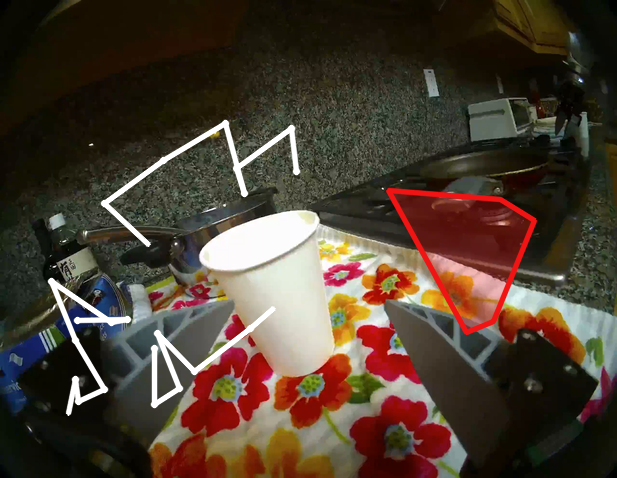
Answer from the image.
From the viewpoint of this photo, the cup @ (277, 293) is 132 millimetres away.
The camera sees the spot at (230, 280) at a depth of 127 millimetres.
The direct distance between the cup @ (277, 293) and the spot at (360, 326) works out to 101 millimetres.
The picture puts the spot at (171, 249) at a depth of 275 millimetres.
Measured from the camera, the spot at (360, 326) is 198 millimetres away.
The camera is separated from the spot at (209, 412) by 153 millimetres.
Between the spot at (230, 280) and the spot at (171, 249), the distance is 194 millimetres.
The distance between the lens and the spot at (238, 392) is 166 millimetres.
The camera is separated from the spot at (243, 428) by 137 millimetres.
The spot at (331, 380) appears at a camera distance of 159 millimetres.
